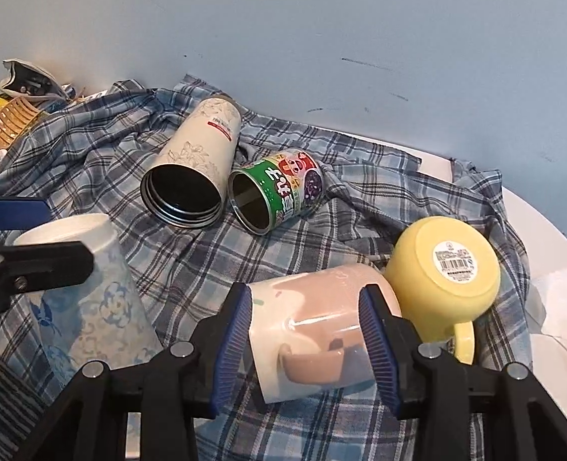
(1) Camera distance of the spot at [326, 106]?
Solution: 41.9 centimeters.
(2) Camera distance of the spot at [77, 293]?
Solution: 11.6 centimeters.
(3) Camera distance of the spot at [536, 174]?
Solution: 36.7 centimeters.
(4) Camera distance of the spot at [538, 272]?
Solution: 27.8 centimeters.
